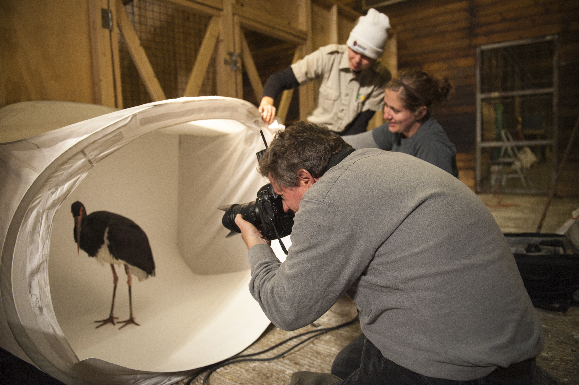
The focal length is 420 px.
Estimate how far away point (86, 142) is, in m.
1.098
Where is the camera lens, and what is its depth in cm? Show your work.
Pixel: (245, 214)
Edges: (221, 221), (258, 211)
Apparent size = √((258 − 221)² + (221 − 211)²) = 38 px
Real size ≈ 11.0 cm
Distance = focal length × real size / apparent size = 420 × 11.0 / 38 = 121.6 cm
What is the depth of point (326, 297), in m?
0.914
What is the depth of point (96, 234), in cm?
171.4
